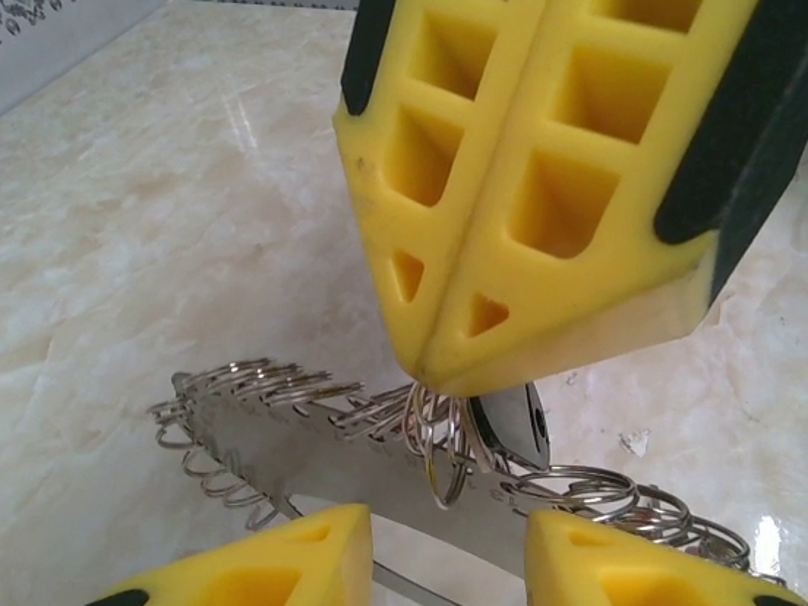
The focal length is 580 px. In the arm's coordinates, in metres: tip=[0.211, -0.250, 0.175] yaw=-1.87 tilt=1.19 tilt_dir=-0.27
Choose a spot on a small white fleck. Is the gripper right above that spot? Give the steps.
Small white fleck: pixel (633, 441)
Spot straight below the gripper: below the picture
Offset right in the picture: about 0.080 m
Offset up in the picture: about 0.110 m
Picture right, in the arm's axes = (cos(yaw), sin(yaw)) = (cos(-1.87), sin(-1.87)) = (-0.295, -0.956)
Picture up, in the arm's axes = (-sin(yaw), cos(yaw)) = (0.956, -0.295)
Move = offset right * picture right + offset up * picture up = 0.080 * (-0.295, -0.956) + 0.110 * (0.956, -0.295) = (0.082, -0.109) m
New position = tip + move = (0.211, -0.250) + (0.082, -0.109) = (0.293, -0.359) m
Distance to move = sqrt(0.082^2 + (-0.109)^2) = 0.136 m
Lined up (within 0.02 m)? 0.136 >= 0.02, so no
